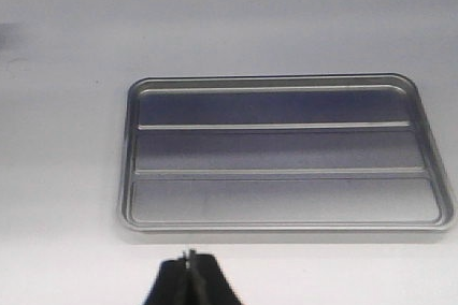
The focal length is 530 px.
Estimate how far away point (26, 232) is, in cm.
38.2
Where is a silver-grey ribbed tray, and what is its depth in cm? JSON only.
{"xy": [296, 151], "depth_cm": 41.0}
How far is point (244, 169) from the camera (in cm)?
40.2
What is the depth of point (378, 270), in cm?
35.4
